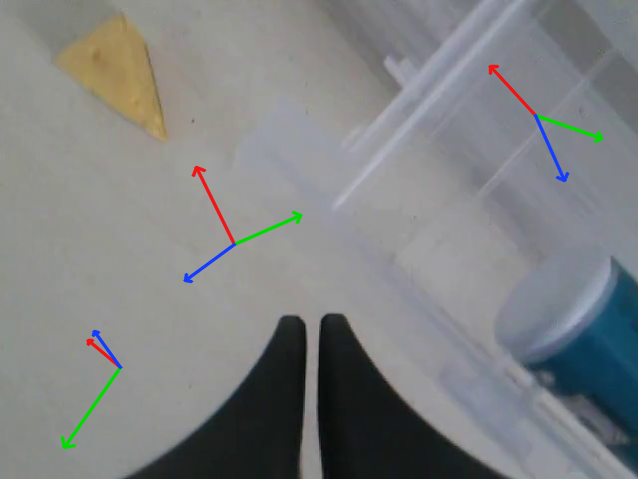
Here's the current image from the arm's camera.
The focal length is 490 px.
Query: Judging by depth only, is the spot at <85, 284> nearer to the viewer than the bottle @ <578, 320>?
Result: No.
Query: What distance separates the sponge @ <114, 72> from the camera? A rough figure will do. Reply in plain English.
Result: I'd say 0.29 metres.
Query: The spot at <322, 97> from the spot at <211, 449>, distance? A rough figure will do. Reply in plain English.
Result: Straight line: 0.28 metres.
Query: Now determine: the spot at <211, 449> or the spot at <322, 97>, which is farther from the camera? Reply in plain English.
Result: the spot at <322, 97>
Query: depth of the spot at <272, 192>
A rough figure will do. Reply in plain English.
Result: Approximately 0.31 metres.
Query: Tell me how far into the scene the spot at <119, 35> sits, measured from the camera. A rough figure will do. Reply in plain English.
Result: Roughly 0.30 metres from the viewpoint.
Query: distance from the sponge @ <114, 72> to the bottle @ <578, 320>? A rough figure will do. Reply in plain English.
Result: approx 0.28 metres
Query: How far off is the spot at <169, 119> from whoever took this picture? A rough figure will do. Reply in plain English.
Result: 0.32 metres from the camera.
